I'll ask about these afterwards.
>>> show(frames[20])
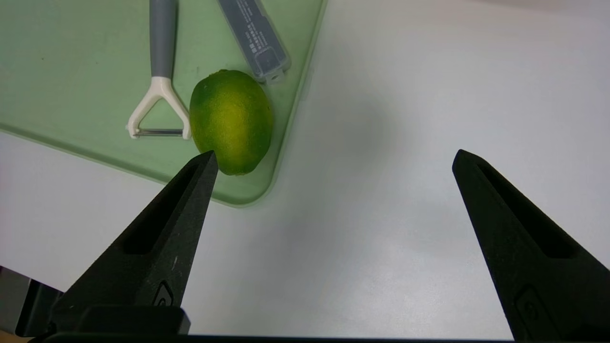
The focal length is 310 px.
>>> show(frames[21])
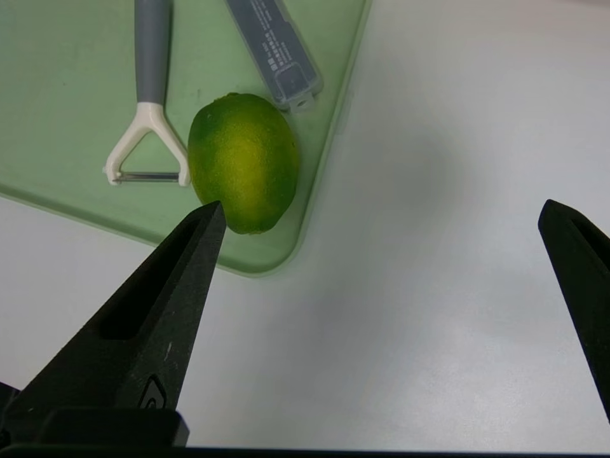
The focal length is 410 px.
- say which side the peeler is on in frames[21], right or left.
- left
